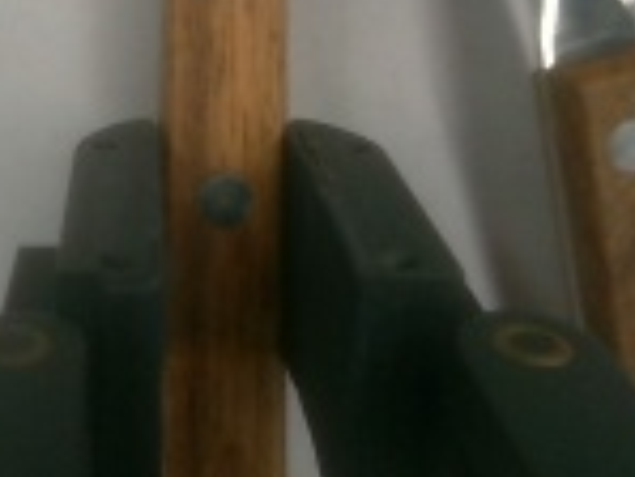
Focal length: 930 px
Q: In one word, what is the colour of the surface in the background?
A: Grey.
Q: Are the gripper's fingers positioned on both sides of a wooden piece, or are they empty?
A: The fingers are positioned on both sides of a wooden piece.
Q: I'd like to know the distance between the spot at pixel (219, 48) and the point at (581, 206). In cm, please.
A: 4.9 centimeters
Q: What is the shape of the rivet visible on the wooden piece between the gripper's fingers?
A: The rivet is round.
